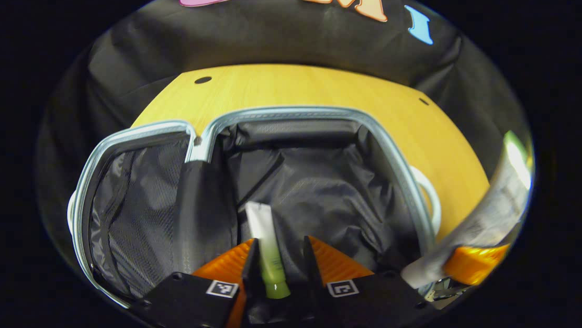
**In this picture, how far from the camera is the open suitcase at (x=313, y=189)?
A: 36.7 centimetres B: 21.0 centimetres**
B

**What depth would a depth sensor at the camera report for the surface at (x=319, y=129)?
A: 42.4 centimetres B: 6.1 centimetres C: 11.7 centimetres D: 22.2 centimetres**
D

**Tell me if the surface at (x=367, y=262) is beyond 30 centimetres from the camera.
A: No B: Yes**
A

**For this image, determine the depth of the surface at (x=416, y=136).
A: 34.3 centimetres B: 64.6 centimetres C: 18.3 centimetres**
A

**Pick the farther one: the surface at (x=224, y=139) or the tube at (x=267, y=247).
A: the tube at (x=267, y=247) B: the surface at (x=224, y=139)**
B

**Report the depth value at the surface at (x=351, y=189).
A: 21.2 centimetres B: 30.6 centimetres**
A

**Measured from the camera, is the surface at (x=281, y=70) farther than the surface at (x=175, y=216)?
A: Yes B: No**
A

